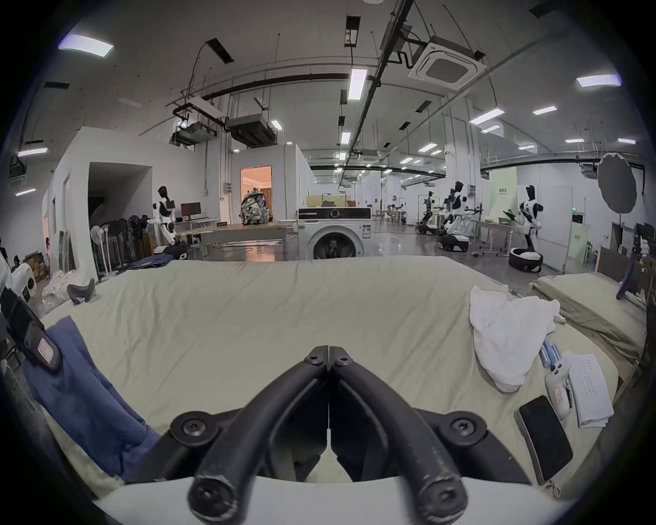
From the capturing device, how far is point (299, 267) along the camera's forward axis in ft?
2.879

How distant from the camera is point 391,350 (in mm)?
354

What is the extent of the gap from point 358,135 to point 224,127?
457.7 centimetres

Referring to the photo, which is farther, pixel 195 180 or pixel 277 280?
pixel 195 180

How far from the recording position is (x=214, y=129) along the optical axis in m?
4.518

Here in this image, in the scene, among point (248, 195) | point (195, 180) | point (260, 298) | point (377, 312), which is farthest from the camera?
point (195, 180)

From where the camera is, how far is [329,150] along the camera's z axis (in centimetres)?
741.5

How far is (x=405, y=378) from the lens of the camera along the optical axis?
28.0cm

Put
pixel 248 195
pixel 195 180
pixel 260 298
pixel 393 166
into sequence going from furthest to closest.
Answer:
pixel 393 166
pixel 195 180
pixel 248 195
pixel 260 298

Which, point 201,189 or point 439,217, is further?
point 439,217

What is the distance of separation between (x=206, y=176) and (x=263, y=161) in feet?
6.540

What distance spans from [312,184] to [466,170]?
5982 millimetres

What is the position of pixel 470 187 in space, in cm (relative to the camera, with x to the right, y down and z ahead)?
(475.1, -249.0, 502.6)

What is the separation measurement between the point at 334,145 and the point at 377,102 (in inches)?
103.07

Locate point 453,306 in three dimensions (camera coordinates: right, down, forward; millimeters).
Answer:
(371, 128, 487)

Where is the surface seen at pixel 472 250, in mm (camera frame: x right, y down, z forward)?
(3379, -279, 3737)

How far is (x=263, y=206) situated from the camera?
1.455m

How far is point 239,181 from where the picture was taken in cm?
592.4

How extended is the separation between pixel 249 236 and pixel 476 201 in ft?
22.964

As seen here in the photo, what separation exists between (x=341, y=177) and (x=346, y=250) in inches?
261.21

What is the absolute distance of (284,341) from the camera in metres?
0.393

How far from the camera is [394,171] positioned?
22.281ft

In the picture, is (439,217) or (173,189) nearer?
(173,189)
